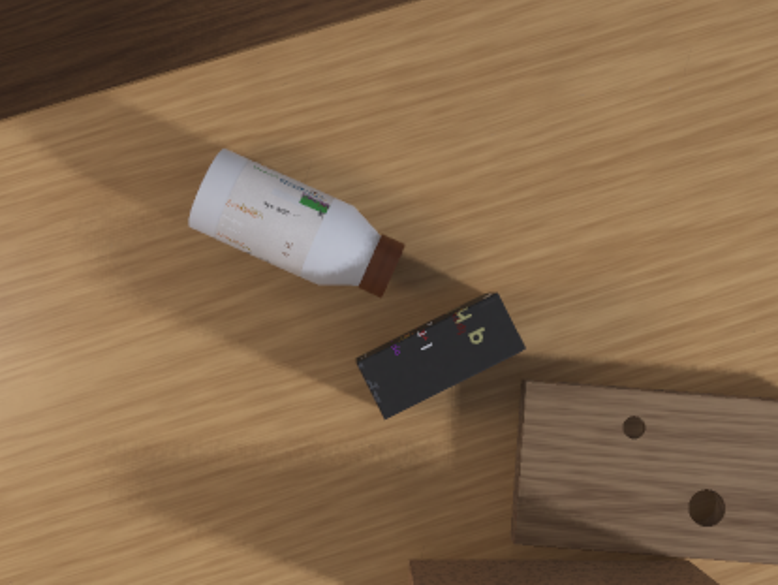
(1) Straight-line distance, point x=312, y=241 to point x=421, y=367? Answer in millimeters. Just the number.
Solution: 82
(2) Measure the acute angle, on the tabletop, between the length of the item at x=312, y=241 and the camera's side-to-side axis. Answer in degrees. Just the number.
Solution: 24
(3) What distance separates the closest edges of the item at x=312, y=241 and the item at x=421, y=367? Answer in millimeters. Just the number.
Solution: 22
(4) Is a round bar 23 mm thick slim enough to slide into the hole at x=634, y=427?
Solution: nope
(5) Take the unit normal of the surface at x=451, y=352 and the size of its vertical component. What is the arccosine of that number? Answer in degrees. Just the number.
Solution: 0
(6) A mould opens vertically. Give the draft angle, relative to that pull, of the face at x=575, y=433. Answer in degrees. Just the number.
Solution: 90
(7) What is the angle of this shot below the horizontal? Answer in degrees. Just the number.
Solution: 89
